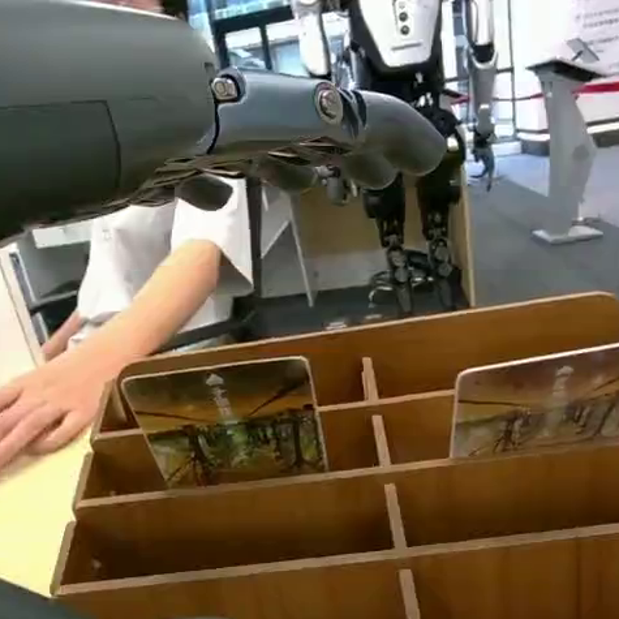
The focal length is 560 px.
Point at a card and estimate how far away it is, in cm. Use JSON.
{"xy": [226, 416], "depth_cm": 16.8}
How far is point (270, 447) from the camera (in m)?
0.18
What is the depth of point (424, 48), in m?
1.75
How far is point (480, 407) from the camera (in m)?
0.15
